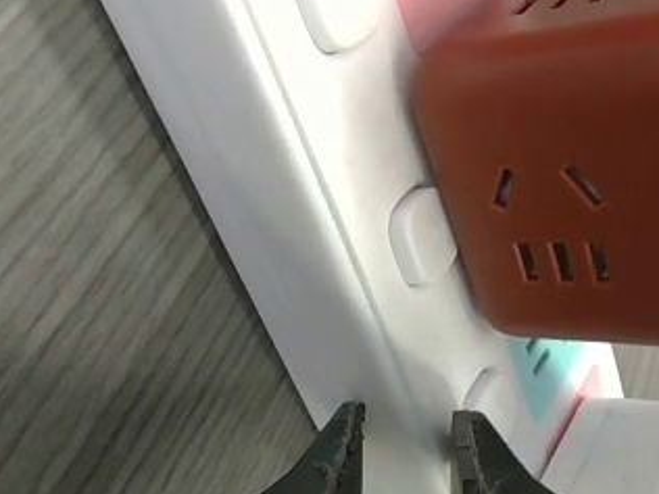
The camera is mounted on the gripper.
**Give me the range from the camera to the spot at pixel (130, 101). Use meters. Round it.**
0.13 m

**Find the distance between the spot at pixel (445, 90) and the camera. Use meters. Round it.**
0.13 m

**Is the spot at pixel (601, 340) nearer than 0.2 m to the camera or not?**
yes

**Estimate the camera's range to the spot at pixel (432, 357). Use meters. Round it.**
0.15 m

